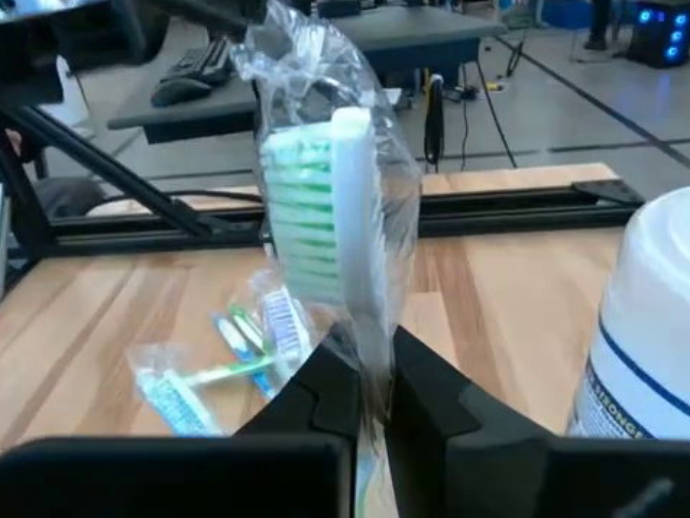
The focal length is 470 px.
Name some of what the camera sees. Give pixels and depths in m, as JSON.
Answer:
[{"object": "blue label", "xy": [615, 410], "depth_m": 0.162}]

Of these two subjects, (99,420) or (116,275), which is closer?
(99,420)

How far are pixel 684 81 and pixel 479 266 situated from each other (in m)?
4.373

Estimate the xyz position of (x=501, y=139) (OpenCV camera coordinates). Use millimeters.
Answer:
(1017, -781, 3112)

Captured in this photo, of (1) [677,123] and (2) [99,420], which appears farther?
(1) [677,123]

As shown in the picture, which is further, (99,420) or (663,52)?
(663,52)

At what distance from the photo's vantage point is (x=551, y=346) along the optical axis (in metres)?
0.404

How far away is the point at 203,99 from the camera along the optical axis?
93.1cm

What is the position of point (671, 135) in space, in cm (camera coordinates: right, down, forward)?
(201.5, -76.4, 297.5)

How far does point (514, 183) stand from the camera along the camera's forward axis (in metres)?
0.654

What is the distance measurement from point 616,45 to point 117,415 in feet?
18.126

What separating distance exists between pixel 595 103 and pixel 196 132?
355.0 cm

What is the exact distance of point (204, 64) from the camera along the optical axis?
3.479 feet

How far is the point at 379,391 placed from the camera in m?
0.088

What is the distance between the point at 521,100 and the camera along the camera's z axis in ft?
12.378

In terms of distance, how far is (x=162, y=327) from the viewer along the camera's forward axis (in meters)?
0.461

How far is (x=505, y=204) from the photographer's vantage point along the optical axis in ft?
1.930

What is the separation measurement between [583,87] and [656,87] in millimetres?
506
